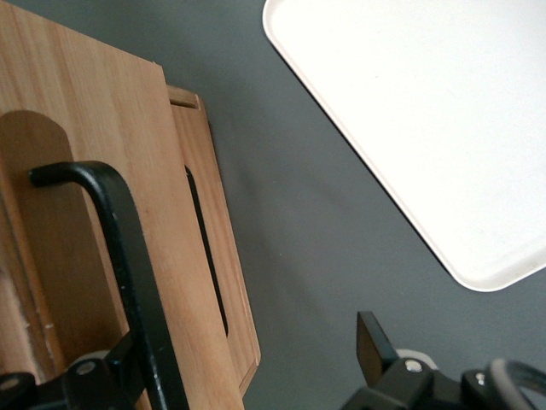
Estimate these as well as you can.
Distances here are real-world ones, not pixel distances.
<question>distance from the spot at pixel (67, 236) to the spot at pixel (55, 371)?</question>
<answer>5.3 cm</answer>
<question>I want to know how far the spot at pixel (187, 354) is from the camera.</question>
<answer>18.8 cm</answer>
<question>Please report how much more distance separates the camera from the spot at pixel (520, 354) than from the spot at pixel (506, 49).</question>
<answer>4.7 cm</answer>
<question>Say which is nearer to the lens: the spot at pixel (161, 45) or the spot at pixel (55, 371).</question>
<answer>The spot at pixel (55, 371)</answer>
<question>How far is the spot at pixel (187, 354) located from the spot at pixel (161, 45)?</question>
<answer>35.0 cm</answer>
